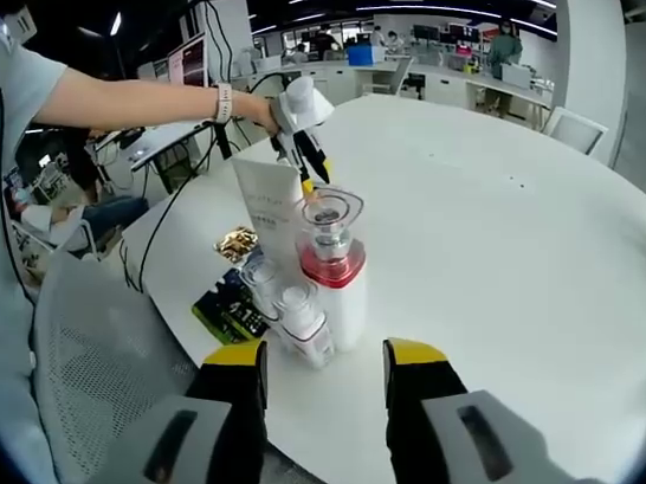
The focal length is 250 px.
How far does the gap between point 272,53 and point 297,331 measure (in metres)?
6.108

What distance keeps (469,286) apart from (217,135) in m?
0.814

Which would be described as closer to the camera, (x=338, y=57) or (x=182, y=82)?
(x=182, y=82)

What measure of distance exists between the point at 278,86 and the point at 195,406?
12.715 ft

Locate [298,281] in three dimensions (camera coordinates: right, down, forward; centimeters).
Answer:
(-1.6, 2.6, 16.4)

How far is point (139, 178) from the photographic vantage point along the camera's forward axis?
1.321 metres

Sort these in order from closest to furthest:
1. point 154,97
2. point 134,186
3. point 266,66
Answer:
point 154,97, point 134,186, point 266,66

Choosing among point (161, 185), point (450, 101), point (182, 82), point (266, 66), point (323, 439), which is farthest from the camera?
point (266, 66)

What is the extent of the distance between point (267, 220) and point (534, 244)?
0.388 meters

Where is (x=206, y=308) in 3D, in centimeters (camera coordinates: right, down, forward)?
(-15.0, 8.7, 29.0)

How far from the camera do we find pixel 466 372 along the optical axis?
0.639ft

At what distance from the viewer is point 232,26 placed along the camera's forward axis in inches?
112.70

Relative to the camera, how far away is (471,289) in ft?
0.862

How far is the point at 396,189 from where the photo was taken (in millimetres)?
425

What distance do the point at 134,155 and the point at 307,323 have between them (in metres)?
0.627

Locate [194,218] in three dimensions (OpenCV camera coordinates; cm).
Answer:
(-25.3, -4.4, 44.5)

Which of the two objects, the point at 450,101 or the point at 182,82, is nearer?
the point at 182,82

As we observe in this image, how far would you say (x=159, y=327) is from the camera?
0.899 feet

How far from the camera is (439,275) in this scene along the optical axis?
286mm

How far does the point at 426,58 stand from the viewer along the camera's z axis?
2.937 m

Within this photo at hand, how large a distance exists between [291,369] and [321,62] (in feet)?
12.619

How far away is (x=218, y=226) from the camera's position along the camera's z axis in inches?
16.28

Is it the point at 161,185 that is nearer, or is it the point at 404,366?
the point at 404,366
